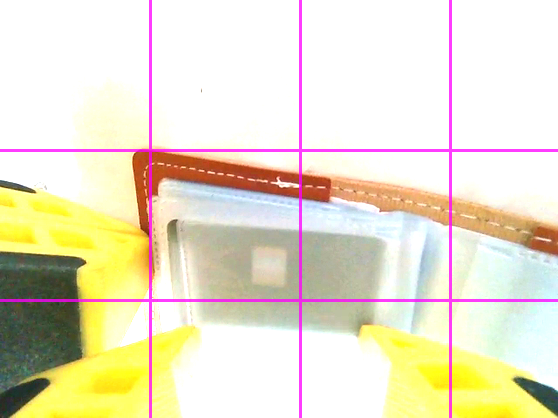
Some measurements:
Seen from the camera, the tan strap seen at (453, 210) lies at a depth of 8 cm.
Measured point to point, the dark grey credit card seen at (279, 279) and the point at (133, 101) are 6 cm apart.
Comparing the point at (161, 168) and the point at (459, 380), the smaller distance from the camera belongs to the point at (459, 380).
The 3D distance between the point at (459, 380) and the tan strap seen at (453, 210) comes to 4 cm.
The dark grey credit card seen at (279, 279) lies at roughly 9 cm from the camera.
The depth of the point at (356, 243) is 9 cm.
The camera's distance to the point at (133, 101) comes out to 9 cm.
